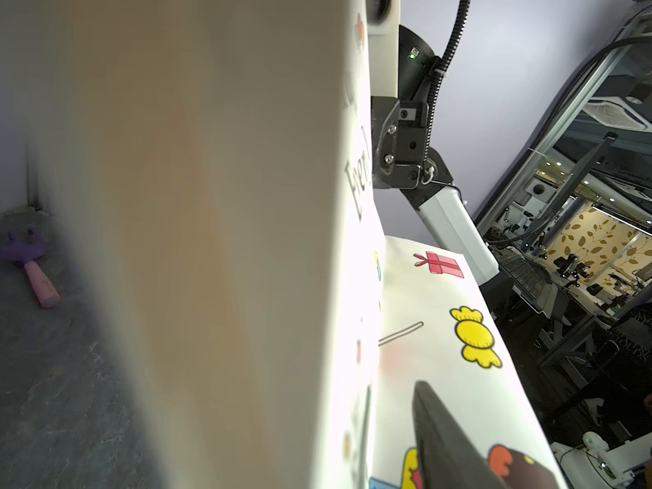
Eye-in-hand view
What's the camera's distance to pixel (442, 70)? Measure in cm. 25.4
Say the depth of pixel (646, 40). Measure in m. 0.446
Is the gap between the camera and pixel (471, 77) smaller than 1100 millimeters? Yes.
